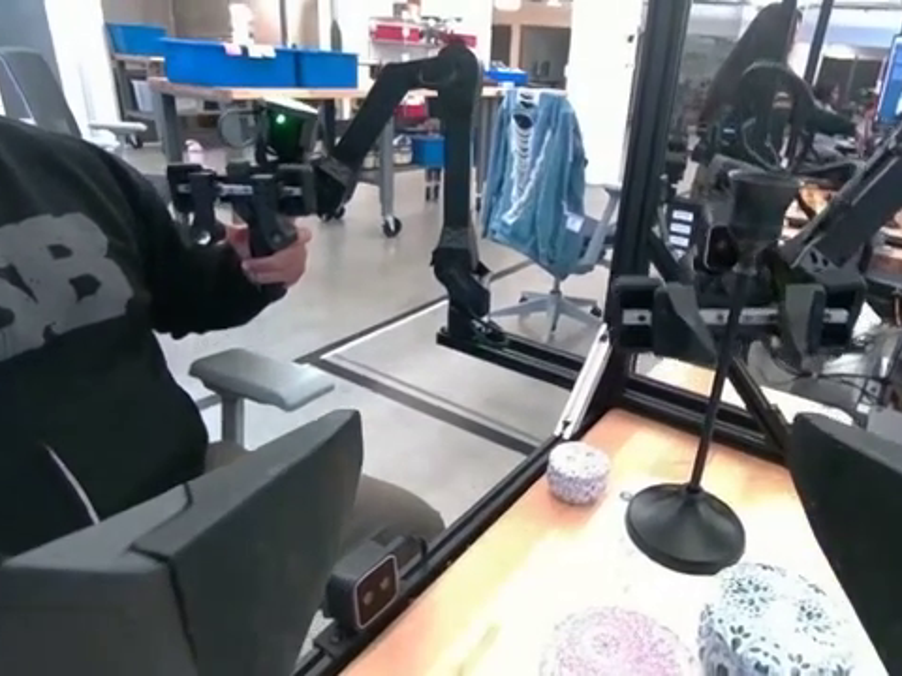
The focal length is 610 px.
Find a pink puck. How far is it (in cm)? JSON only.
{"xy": [609, 641], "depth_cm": 23.4}
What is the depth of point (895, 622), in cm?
8.2
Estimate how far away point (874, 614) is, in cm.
8.6
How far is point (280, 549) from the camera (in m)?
0.079
